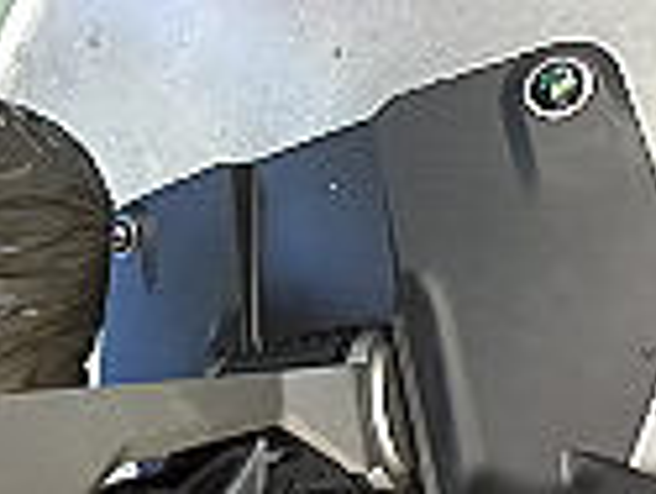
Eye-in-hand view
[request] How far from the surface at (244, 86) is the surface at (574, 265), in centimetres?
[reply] 67.4cm
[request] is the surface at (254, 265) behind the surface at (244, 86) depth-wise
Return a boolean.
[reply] false
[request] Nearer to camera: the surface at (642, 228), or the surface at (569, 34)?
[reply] the surface at (642, 228)
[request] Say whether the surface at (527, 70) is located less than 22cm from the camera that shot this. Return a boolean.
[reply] false
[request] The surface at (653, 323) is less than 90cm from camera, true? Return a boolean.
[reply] true
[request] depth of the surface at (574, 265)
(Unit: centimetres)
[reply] 41.6cm
